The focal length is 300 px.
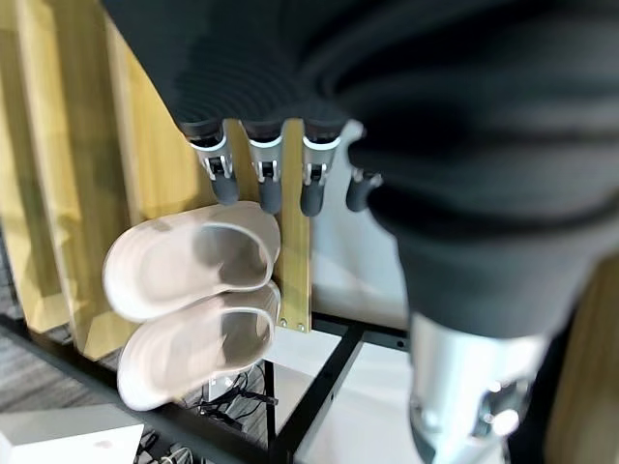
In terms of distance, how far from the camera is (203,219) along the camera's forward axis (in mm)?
339

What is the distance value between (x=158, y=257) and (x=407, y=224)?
0.30m

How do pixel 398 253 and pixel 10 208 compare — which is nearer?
pixel 398 253

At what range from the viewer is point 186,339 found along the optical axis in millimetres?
341

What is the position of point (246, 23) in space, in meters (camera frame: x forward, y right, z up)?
(0.059, -0.014, 0.045)

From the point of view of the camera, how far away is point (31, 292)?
51.0cm

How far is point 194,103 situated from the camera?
8.5cm

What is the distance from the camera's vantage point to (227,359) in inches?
14.79

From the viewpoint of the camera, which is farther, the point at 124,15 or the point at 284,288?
the point at 284,288

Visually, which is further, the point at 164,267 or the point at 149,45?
the point at 164,267

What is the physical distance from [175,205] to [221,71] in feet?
1.00

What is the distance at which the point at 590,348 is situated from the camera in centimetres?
16.8

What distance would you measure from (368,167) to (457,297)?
0.04m

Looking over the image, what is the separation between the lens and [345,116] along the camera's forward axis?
80 mm

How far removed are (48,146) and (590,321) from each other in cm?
55.7

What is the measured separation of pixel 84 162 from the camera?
1.324 ft

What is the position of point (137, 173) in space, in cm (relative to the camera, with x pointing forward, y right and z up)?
(30.6, -18.4, 8.0)

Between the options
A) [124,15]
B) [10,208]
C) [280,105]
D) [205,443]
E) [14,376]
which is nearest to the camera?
[124,15]

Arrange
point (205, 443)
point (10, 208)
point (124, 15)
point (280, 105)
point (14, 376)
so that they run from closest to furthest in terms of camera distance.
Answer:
point (124, 15) → point (280, 105) → point (205, 443) → point (10, 208) → point (14, 376)

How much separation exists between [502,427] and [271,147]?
0.458ft

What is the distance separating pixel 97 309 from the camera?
43.4 cm

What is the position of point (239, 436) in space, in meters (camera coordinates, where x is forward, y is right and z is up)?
(0.276, -0.072, -0.170)

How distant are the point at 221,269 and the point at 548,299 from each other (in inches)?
13.94
